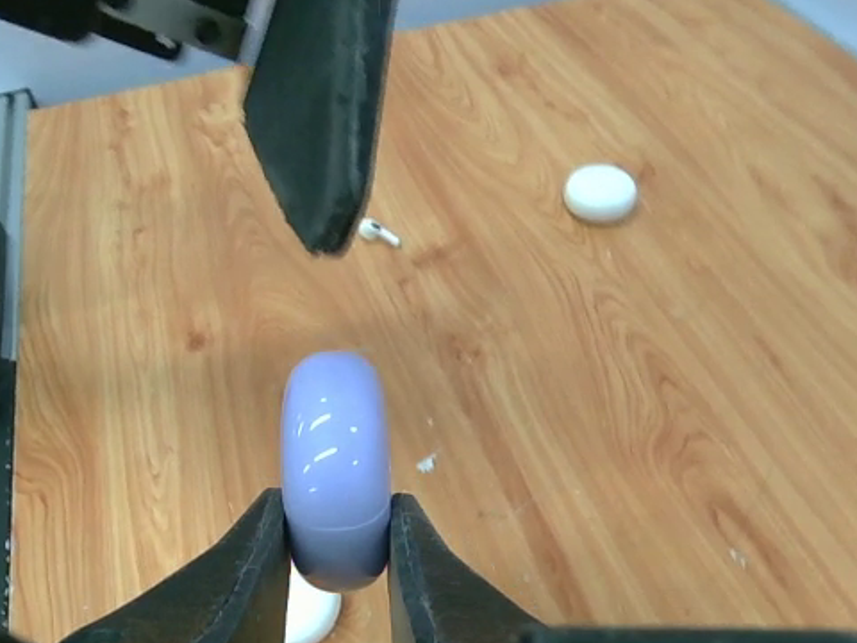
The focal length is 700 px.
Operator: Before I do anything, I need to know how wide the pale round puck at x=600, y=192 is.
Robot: My estimate is 4.8 cm.
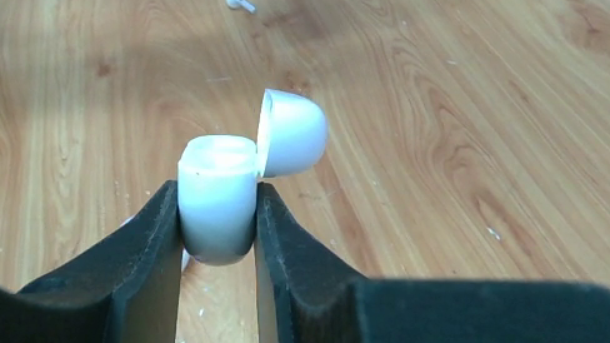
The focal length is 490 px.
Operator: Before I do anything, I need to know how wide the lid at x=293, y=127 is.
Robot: My estimate is 1.8 cm.
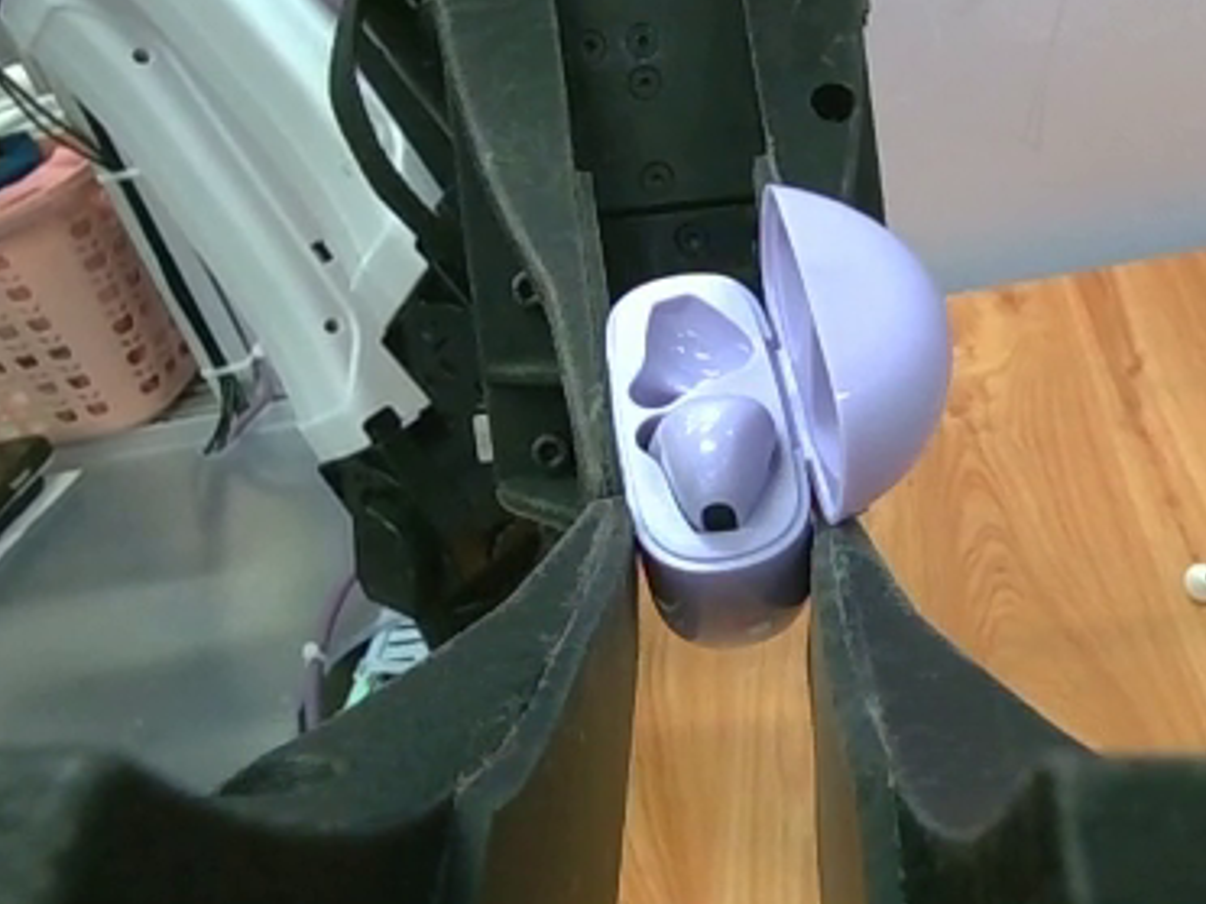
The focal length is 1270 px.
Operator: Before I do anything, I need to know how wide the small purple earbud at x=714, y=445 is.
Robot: My estimate is 1.3 cm.
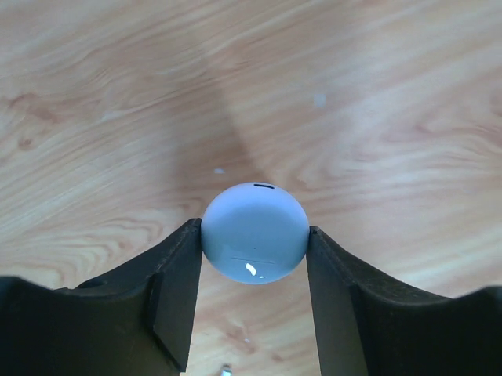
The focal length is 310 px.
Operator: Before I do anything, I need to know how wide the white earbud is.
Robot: My estimate is 4.5 cm.
